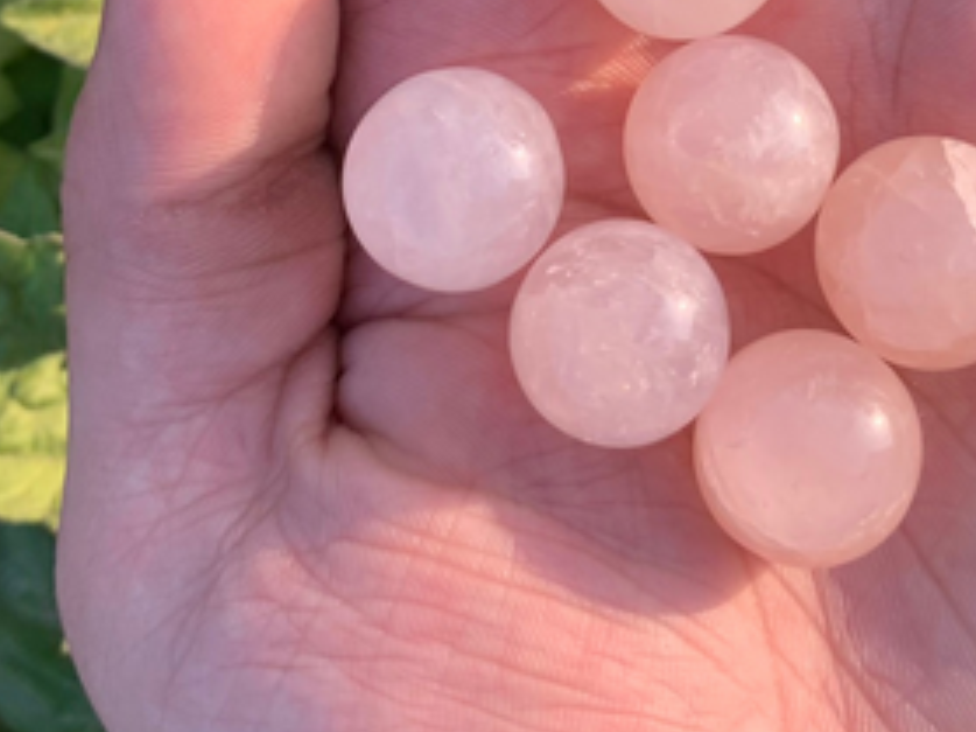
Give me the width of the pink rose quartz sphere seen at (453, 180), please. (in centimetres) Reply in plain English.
Around 1.8 cm across.
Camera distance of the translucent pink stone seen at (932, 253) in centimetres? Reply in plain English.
Looks like 23.6 cm.
